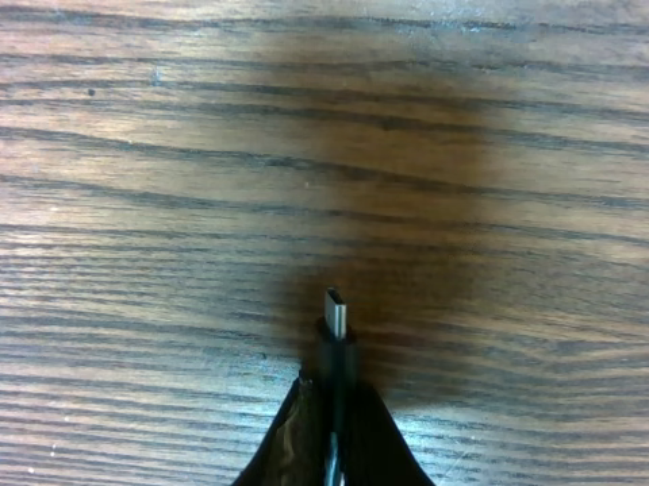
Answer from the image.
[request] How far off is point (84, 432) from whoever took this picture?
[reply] 11.0 cm.
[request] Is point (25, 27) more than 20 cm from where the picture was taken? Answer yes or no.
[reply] No.
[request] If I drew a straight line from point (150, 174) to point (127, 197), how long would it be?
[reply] 0.7 cm.
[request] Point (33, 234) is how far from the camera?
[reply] 9.5 cm.
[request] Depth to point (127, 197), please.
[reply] 9.0 cm.
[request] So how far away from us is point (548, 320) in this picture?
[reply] 8.5 cm.
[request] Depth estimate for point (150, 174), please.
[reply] 8.7 cm.
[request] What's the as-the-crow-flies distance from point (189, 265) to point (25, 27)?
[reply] 5.3 cm.
